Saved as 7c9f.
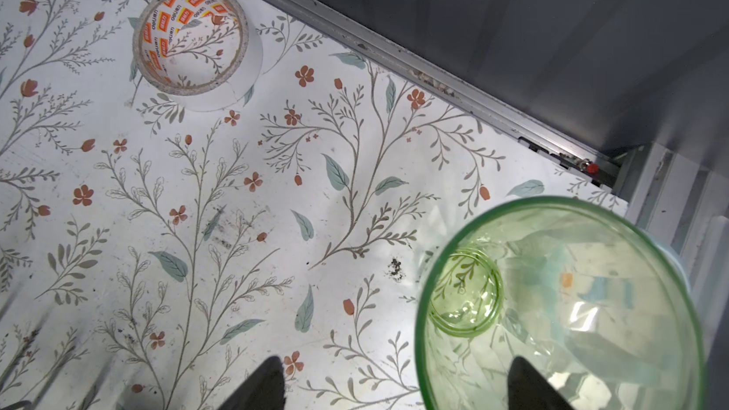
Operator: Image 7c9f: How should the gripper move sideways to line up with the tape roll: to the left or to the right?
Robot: Left
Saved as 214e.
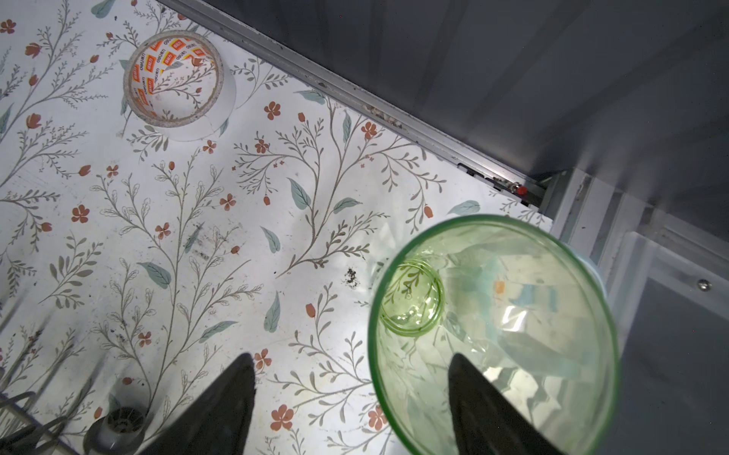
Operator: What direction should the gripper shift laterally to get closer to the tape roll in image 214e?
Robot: Left
